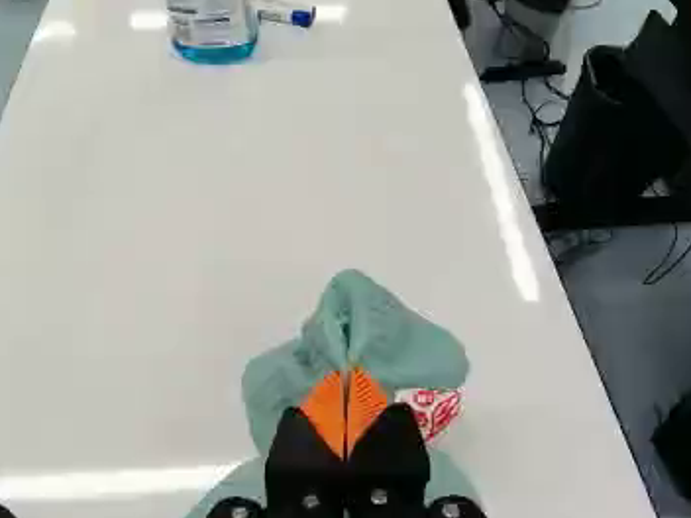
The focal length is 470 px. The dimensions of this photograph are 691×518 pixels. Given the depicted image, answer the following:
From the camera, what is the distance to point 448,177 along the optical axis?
0.53 m

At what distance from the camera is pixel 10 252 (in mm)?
468

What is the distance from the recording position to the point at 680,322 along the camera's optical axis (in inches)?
50.75

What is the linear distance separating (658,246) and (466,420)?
54.93 inches

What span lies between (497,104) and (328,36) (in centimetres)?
131.5

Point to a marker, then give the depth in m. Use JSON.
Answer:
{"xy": [287, 12], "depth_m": 0.709}

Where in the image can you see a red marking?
(432,407)

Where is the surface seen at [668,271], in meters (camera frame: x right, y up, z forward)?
(0.958, -0.042, 1.392)

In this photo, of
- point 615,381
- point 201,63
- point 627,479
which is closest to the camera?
point 627,479

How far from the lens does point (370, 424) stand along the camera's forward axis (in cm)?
13.7

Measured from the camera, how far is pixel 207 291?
1.442 feet

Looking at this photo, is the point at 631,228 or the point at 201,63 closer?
the point at 201,63

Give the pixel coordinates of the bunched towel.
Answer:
[373,324]

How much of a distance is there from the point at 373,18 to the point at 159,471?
2.147ft

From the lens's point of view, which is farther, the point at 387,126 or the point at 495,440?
the point at 387,126

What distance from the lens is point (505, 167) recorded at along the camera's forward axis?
0.54 m

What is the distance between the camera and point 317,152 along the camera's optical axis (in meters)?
0.55

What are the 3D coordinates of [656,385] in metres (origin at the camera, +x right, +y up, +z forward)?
(0.806, -0.330, 1.181)

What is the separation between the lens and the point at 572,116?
1.38m

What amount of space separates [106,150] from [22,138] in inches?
4.32
